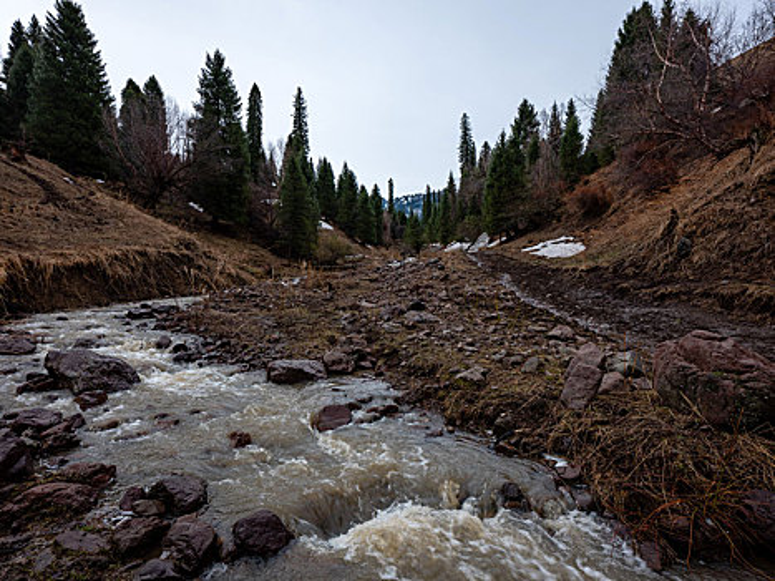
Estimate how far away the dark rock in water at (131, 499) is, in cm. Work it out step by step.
Edge pixels: (119, 509), (143, 487)
Real span ~ 24.0 cm
Apparent span = sqrt((143 - 119)**2 + (509 - 487)**2) = 33 px
Focal length ~ 340 px
Distance from the camera = focal length * real span / apparent span = 340 * 24.0 / 33 = 247.3 cm
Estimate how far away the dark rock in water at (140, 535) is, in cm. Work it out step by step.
Edge pixels: (115, 552), (166, 519)
Real span ~ 39.2 cm
Apparent span = sqrt((166 - 115)**2 + (552 - 519)**2) = 61 px
Distance from the camera = focal length * real span / apparent span = 340 * 39.2 / 61 = 218.5 cm
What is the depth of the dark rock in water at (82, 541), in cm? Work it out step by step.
Edge pixels: (55, 537), (109, 547)
Real span ~ 34.2 cm
Apparent span = sqrt((109 - 55)**2 + (547 - 537)**2) = 55 px
Distance from the camera = focal length * real span / apparent span = 340 * 34.2 / 55 = 211.4 cm
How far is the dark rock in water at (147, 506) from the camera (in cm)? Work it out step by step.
Edge pixels: (132, 507), (165, 507)
Real span ~ 23.7 cm
Apparent span = 165 - 132 = 33 px
Distance from the camera = focal length * real span / apparent span = 340 * 23.7 / 33 = 244.2 cm
